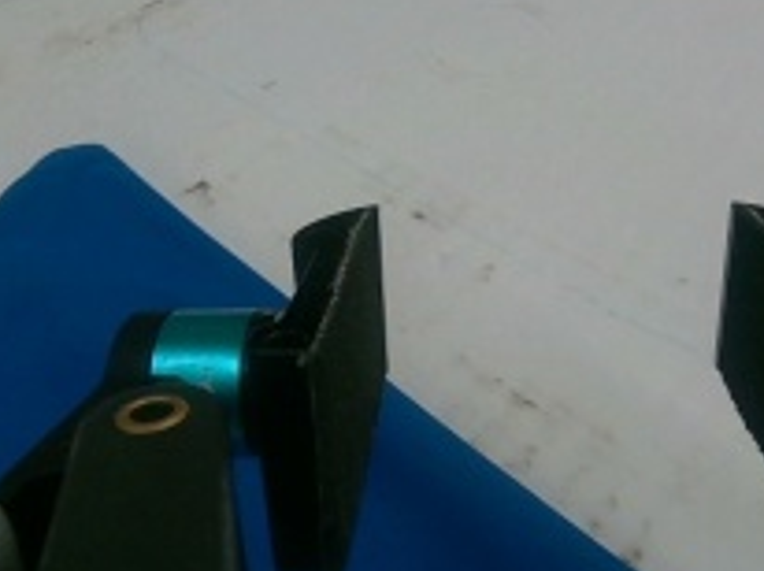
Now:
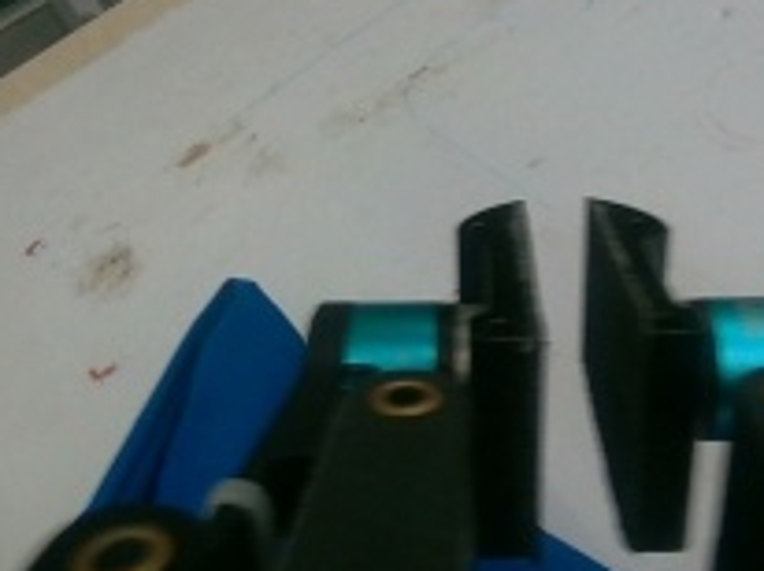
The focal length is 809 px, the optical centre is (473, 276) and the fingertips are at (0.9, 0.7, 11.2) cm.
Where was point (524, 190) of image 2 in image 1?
[259, 108]
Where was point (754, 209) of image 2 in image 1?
[470, 127]
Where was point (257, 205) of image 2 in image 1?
out of view
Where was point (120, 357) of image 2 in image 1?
out of view
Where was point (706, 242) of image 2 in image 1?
[428, 152]
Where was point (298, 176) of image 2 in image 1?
[14, 89]
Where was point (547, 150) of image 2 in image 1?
[281, 74]
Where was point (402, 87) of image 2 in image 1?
[135, 15]
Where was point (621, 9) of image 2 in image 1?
out of view
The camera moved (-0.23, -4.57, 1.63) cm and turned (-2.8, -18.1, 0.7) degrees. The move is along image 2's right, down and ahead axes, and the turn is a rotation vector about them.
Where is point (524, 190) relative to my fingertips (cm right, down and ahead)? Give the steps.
Match in image 1: (259, 108)
Lens distortion: small
With the camera's turn undone = (259, 108) rotated by (2.8, 18.1, -0.7) degrees = (516, 73)
Parallax in y = 73 - 190 = -117 px
Pixels from centre = 73 - 276 = -203 px
Depth = (focal length · move down - pixels from centre · move ahead) / parallax = (809 · (-4.57) - (-203) · 1.63) / (-117) = (-3697.13 - (-330.89)) / (-117) = -3366.24 / (-117) = 28.8 cm
Right of the camera = (x - centre x) · depth / focal length = (524 - 473) · 28.8 / 809 = 1.8 cm
Down from the camera = (y - centre y) · depth / focal length = (190 - 276) · 28.8 / 809 = -3.1 cm
Offset = (right, down, depth) - fingertips = (1.8, -3.1, 28.8) - (0.9, 0.7, 11.2) = (0.9, -3.8, 17.6) cm
If I closed now, would that point be between the fingertips? no
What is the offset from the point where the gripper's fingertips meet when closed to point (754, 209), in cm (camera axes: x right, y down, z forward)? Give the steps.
Match in image 1: (470, 127)
Lens distortion: small
With the camera's turn undone = (470, 127) rotated by (2.8, 18.1, -0.7) degrees = (733, 75)
Parallax in y = 75 - 209 = -134 px
Pixels from centre = 75 - 276 = -201 px
Depth = (focal length · move down - pixels from centre · move ahead) / parallax = (809 · (-4.57) - (-201) · 1.63) / (-134) = (-3697.13 - (-327.63)) / (-134) = -3369.5 / (-134) = 25.1 cm
Right of the camera = (x - centre x) · depth / focal length = (754 - 473) · 25.1 / 809 = 8.7 cm
Down from the camera = (y - centre y) · depth / focal length = (209 - 276) · 25.1 / 809 = -2.1 cm
Offset = (right, down, depth) - fingertips = (8.7, -2.1, 25.1) - (0.9, 0.7, 11.2) = (7.8, -2.8, 13.9) cm
If I closed now, would that point be between the fingertips? no
